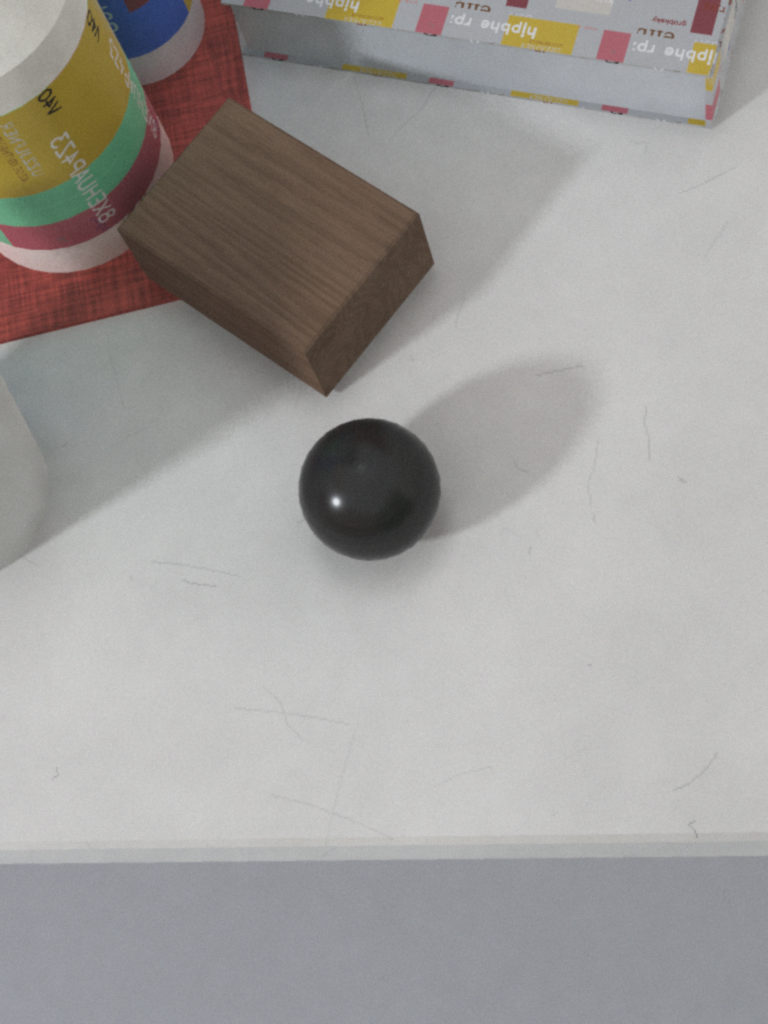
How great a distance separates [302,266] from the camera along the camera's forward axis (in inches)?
20.04

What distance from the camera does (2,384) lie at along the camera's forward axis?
1.598 ft

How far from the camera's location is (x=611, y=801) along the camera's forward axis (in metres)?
0.476

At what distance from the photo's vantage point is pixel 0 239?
54.8 centimetres

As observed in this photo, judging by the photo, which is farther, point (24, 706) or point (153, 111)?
point (153, 111)

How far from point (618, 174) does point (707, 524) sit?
0.379 feet

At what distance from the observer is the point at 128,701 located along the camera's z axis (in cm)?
50.9

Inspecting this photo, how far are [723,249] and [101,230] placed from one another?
0.614ft

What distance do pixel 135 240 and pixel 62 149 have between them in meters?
0.035

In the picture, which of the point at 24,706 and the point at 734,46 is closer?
the point at 24,706

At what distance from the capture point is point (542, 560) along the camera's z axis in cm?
50.3

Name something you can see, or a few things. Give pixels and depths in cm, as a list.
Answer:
- ball [369,489]: 47.8 cm

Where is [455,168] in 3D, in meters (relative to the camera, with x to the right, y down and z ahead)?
(0.022, -0.106, 0.551)

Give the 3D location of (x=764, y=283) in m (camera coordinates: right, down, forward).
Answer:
(0.111, -0.067, 0.520)

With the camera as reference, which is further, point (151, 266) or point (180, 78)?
point (180, 78)

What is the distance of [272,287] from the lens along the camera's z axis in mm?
508

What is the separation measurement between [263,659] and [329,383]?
8.4cm

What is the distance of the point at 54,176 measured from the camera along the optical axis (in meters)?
0.511
